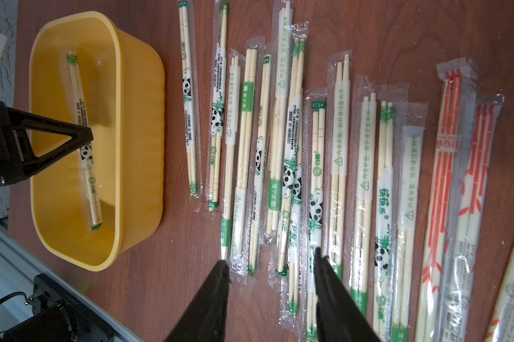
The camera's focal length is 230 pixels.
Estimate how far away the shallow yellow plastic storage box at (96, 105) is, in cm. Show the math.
Real size ≈ 23.2 cm
Endpoints: (96, 12), (96, 270)
Size in the image = 270 - 12 = 258 px
Depth = focal length · real size / size in the image = 230 · 23.2 / 258 = 20.7 cm
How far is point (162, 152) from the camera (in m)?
0.261
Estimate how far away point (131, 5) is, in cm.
28.3
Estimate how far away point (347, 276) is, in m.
0.191
